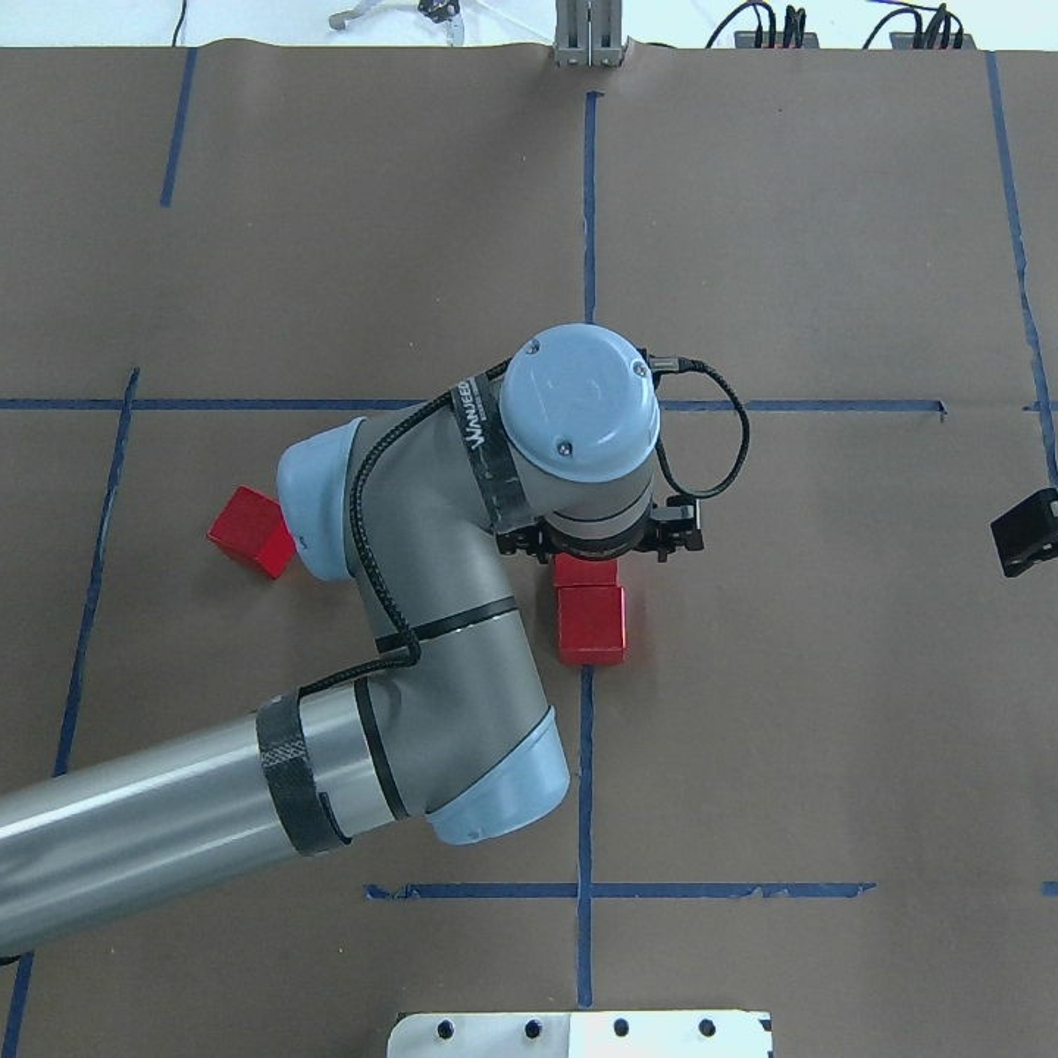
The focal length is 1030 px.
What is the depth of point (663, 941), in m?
0.740
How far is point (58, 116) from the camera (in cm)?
100.4
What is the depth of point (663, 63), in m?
1.029
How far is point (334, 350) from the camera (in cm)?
91.8
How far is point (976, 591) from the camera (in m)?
0.843
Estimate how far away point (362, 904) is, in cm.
75.6
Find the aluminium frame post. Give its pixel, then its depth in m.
(588, 33), 0.993 m
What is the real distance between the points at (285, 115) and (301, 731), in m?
0.741
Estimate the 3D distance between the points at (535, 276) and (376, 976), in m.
0.596
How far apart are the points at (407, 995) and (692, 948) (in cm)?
20.6
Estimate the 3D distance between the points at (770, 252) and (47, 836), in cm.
74.7
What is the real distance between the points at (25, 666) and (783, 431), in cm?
65.0
